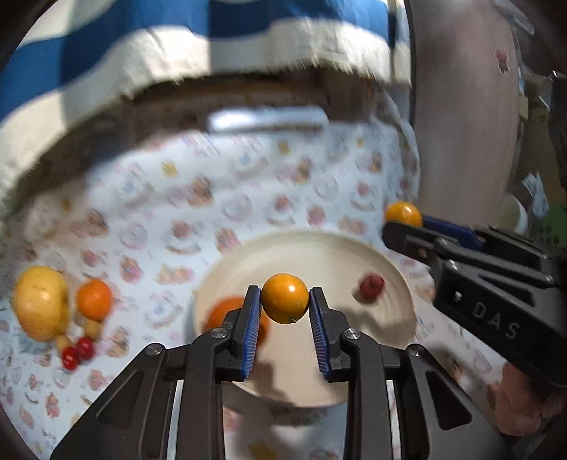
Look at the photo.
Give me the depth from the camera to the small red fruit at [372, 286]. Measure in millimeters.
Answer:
189 mm or so.
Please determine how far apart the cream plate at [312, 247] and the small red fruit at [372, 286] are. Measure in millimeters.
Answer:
Straight line: 89 mm.
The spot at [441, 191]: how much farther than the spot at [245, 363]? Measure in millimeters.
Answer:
The spot at [441, 191] is 236 mm farther back.
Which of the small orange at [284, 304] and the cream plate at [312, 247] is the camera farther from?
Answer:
The cream plate, by depth.
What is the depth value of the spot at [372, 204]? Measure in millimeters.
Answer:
The depth is 318 mm.
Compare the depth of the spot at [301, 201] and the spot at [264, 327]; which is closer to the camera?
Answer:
The spot at [264, 327], by the look of it.
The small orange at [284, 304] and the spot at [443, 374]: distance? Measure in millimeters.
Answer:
About 82 mm apart.
